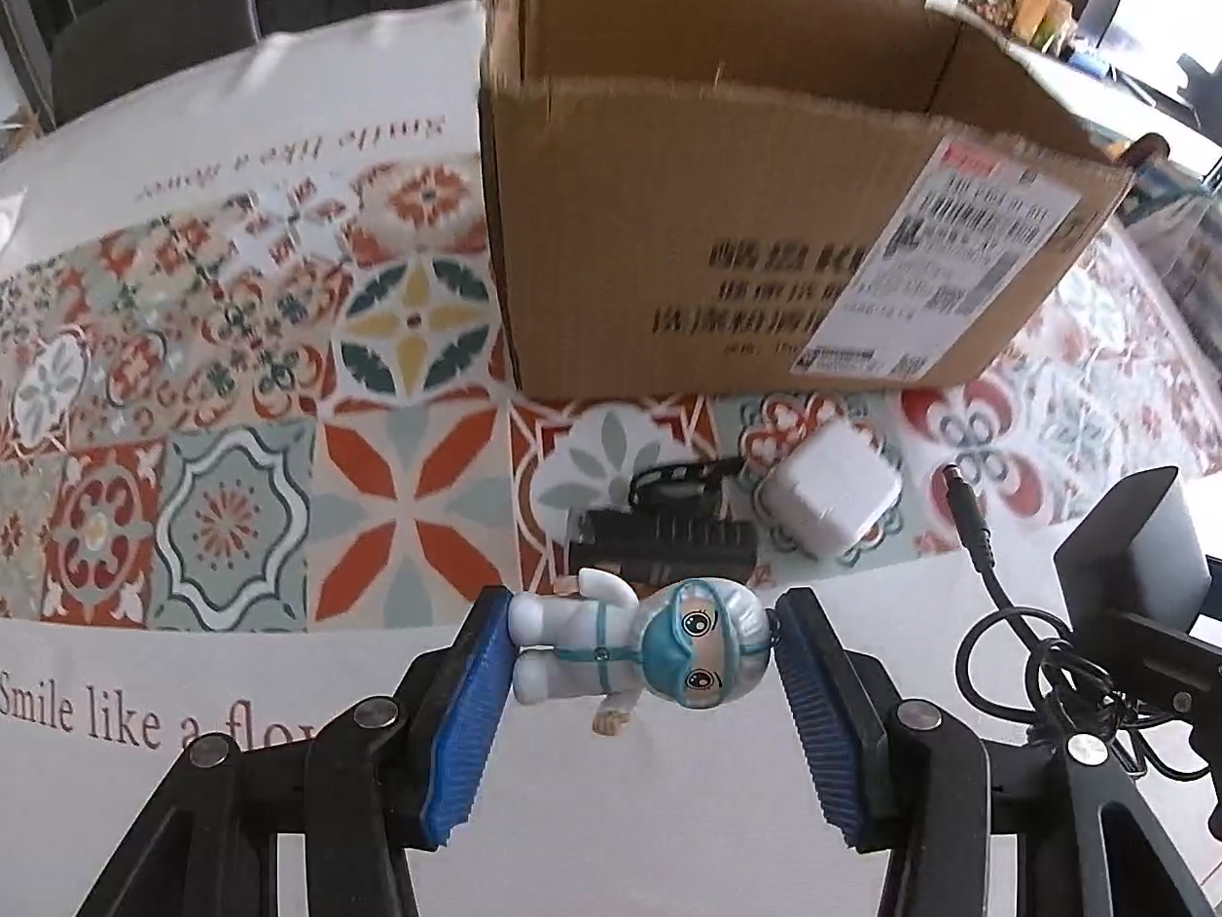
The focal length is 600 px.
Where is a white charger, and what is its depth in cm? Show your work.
Position in the image: (828, 493)
Edges: (793, 452), (870, 529)
Apparent span = √((870 − 793)² + (529 − 452)²) = 109 px
Actual span ≈ 4.4 cm
Depth = focal length × actual span ÷ apparent span = 600 × 4.4 ÷ 109 = 24.2 cm
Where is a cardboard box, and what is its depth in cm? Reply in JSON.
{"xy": [703, 141], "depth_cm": 14.9}
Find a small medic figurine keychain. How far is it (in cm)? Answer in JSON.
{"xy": [699, 641], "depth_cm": 10.3}
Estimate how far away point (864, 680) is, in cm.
8.6
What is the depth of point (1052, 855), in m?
0.050
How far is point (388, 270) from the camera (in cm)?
29.5
